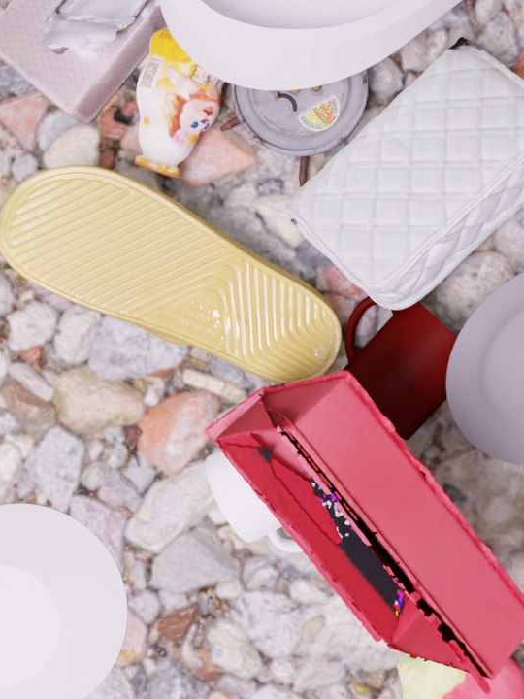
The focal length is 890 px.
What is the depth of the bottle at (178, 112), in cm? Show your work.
Endpoints: (177, 43), (138, 165)
Physical size ≈ 9.8 cm
Size in the image = √((177 - 138)² + (165 - 43)²) = 128 px
Depth = focal length · physical size / size in the image = 890 · 9.8 / 128 = 68.1 cm
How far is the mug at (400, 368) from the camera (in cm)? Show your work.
Endpoints: (406, 308), (406, 439)
Physical size ≈ 10.0 cm
Size in the image = 439 - 308 = 131 px
Depth = focal length · physical size / size in the image = 890 · 10.0 / 131 = 67.9 cm
